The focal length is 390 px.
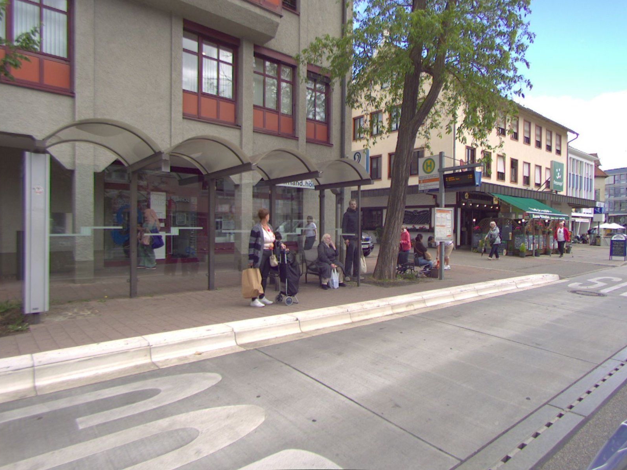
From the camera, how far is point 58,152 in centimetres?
830

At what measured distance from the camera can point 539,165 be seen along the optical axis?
29943 mm

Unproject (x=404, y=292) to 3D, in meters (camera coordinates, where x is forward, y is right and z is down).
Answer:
(7.61, 1.79, 1.09)

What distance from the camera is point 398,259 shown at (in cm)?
1144

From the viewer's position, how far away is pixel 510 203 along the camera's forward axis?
24.8m

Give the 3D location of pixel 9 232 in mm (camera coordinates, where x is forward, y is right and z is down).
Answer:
(9569, -7349, -73)

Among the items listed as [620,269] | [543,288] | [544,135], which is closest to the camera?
[543,288]

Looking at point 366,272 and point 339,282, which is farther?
point 366,272

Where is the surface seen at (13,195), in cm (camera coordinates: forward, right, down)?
(959, -727, -93)

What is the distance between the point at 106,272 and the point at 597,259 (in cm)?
1980

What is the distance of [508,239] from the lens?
1972cm

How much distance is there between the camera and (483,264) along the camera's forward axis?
14899mm

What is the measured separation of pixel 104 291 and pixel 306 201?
884 cm

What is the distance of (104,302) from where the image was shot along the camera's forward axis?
21.9ft

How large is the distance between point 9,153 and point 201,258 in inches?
221

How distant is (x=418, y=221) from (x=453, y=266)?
34.8 feet

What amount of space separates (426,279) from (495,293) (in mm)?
1918

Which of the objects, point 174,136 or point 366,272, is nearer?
point 174,136

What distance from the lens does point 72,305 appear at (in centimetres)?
635

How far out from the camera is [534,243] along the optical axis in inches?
766

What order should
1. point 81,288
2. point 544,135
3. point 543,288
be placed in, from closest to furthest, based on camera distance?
point 81,288 → point 543,288 → point 544,135

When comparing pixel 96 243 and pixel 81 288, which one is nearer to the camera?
pixel 81 288

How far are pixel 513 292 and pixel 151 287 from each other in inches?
310
